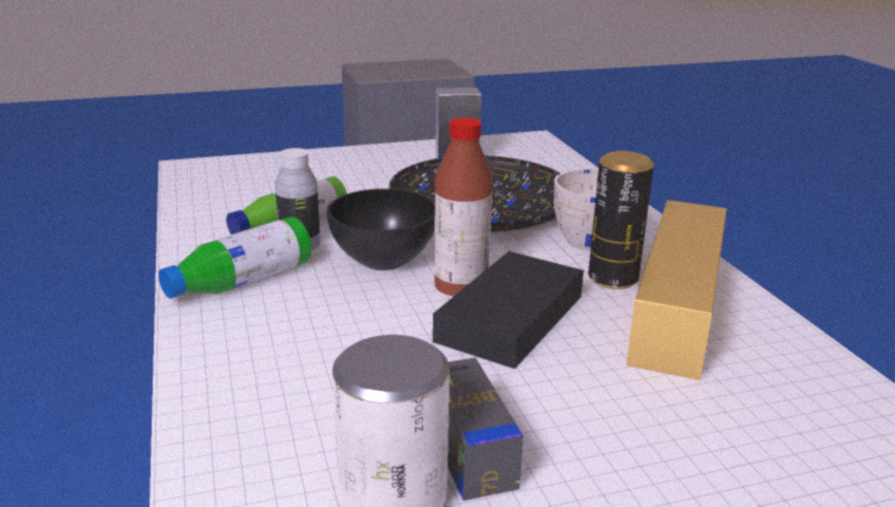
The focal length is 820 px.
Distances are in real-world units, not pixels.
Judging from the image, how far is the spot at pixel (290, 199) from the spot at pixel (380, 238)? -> about 129 mm
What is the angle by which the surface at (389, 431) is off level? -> about 90 deg
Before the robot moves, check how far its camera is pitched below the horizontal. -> about 26 deg
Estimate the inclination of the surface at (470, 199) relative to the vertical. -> about 0 deg
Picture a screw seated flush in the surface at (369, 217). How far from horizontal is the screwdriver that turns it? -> about 27 deg
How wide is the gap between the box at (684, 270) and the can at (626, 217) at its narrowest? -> about 12 mm
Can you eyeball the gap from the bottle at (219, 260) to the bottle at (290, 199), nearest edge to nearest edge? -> about 7 mm
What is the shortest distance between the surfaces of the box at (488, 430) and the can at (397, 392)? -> about 8 mm
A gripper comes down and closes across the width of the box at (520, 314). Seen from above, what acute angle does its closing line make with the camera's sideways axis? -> about 30 deg
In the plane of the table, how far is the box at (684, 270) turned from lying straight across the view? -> about 70 deg
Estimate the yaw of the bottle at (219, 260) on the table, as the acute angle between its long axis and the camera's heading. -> about 46 deg
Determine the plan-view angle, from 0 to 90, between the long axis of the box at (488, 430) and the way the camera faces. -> about 17 deg
